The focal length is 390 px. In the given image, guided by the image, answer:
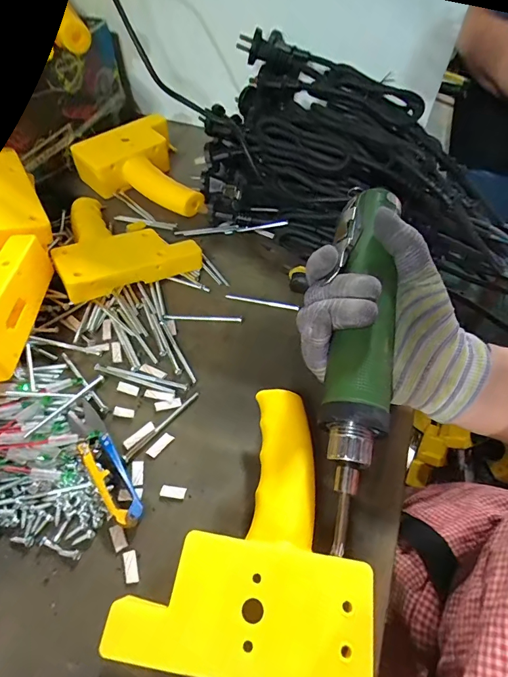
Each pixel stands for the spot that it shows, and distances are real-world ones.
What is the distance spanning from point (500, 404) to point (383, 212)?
5.88 inches

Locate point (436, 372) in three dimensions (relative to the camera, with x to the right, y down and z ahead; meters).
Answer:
(0.118, 0.022, 0.250)

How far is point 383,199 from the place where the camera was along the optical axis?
286 mm

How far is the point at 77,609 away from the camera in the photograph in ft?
0.733

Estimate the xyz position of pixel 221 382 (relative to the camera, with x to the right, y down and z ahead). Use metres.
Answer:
(-0.026, 0.035, 0.314)

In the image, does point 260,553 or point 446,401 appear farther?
point 446,401

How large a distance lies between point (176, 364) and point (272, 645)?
0.657ft

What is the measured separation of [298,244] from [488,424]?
0.798ft

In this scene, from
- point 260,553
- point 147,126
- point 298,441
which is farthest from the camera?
point 147,126

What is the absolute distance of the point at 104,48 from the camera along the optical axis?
0.467m

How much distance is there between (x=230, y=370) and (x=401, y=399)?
5.27 inches

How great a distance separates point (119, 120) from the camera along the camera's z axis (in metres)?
0.542

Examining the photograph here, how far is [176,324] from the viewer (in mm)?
350

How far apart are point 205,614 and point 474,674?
0.423ft

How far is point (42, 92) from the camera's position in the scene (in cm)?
40.9

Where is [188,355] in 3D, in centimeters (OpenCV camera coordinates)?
(-5.7, 1.4, 33.2)

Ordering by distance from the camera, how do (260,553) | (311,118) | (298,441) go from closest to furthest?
1. (260,553)
2. (298,441)
3. (311,118)

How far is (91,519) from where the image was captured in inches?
9.83

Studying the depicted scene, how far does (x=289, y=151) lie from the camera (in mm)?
396

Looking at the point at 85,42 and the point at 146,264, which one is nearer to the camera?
the point at 146,264

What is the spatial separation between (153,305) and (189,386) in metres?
0.095

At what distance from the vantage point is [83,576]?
0.764 feet

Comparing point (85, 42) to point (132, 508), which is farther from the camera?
point (85, 42)
